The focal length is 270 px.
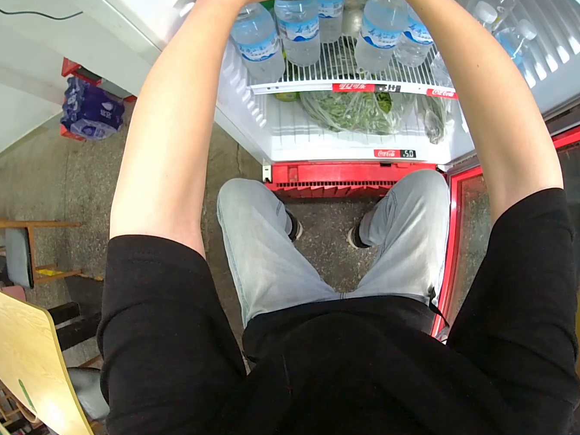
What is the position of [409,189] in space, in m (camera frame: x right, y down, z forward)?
(0.273, -0.065, 0.562)

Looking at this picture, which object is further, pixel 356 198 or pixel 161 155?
pixel 356 198

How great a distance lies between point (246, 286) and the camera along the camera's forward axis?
53.9 cm

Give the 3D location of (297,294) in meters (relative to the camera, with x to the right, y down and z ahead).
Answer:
(0.017, 0.162, 0.547)

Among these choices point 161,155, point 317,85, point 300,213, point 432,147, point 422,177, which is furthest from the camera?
point 300,213

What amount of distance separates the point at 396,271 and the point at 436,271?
96 millimetres

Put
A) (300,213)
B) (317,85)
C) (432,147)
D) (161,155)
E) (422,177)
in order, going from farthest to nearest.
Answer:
1. (300,213)
2. (432,147)
3. (422,177)
4. (317,85)
5. (161,155)

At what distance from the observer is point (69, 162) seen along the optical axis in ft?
4.18

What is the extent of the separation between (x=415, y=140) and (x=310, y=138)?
0.31 metres

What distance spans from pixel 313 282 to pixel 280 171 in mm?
362

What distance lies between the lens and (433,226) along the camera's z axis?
0.51m

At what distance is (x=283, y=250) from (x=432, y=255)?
32.3 centimetres

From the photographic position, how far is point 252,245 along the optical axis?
538mm

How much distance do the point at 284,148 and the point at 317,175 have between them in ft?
0.42

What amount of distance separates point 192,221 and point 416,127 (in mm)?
725

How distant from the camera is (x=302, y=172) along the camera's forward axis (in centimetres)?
79.2

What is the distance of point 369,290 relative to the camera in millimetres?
535

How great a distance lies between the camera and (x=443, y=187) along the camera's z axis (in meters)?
0.53

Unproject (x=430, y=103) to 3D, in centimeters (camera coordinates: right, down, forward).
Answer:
(40.8, -32.6, 63.8)

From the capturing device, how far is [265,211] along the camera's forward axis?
57.2 cm

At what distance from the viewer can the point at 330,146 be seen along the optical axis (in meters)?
0.72

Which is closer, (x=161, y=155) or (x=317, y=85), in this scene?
(x=161, y=155)

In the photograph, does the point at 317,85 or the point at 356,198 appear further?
the point at 356,198
